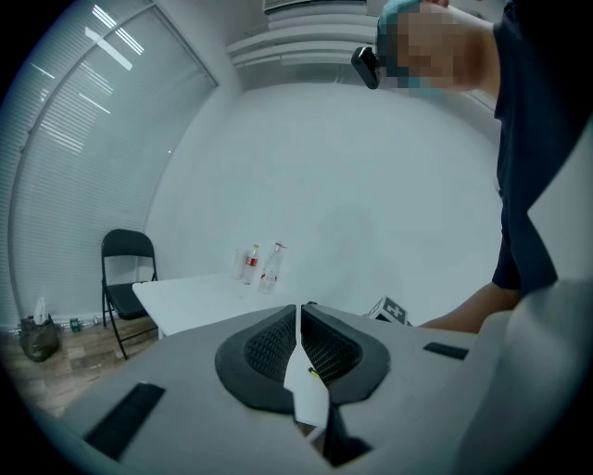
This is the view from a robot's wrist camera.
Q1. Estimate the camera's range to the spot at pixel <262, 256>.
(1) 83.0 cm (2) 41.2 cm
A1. (1) 83.0 cm

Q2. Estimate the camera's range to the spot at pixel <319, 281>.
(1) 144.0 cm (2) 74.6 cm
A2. (2) 74.6 cm

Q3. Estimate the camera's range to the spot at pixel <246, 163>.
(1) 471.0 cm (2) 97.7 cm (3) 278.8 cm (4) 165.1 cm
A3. (2) 97.7 cm

